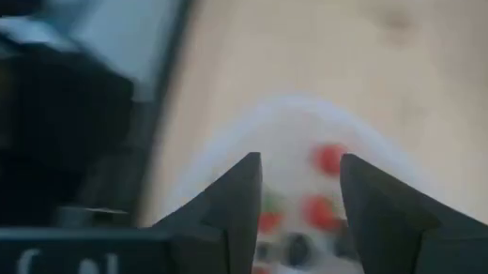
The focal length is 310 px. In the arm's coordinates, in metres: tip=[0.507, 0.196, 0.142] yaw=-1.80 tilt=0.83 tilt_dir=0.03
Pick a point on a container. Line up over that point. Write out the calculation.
Container: at (295, 190)
Spot straight below the gripper: (338, 225)
Gap right in the picture ≈ -0.032 m
Gap up in the picture ≈ 0.028 m
Picture right, in the arm's axes = (cos(yaw), sin(yaw)) = (cos(-1.80), sin(-1.80)) = (-0.227, -0.974)
Picture up, in the arm's axes = (-sin(yaw), cos(yaw)) = (0.974, -0.227)
Move = gap right × picture right + gap up × picture up = -0.032 × (-0.227, -0.974) + 0.028 × (0.974, -0.227) = (0.035, 0.025) m
New position = tip + move = (0.507, 0.196) + (0.035, 0.025) = (0.542, 0.221) m
Distance to move = √(0.035² + 0.025²) = 0.043 m
Lined up before moving (within 0.02 m)? 0.043 ≥ 0.02, so no
